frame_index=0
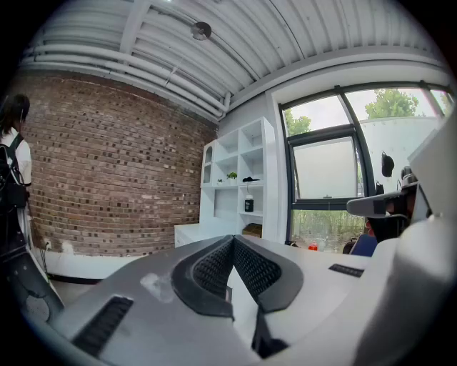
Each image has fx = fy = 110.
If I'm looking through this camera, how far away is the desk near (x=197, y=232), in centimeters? 103.5 cm
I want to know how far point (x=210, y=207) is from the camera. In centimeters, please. 154.3 cm
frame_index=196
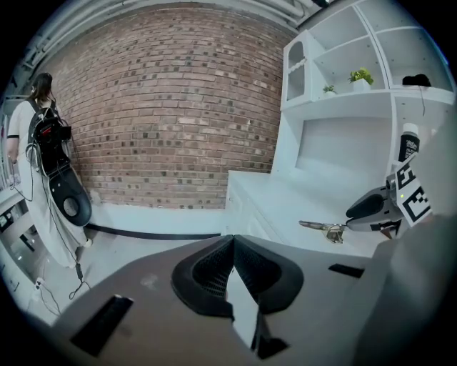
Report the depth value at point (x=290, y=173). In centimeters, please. 86.5 cm
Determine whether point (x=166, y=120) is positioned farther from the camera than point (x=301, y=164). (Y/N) N
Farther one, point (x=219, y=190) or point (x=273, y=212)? point (x=219, y=190)
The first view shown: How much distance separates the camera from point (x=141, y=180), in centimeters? 103.4 cm
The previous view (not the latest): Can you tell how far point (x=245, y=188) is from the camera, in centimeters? 103.7 cm
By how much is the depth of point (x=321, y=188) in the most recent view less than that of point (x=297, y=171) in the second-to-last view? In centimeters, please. 61.3 cm
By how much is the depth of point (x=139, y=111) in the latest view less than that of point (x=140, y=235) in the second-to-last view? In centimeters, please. 39.9 cm
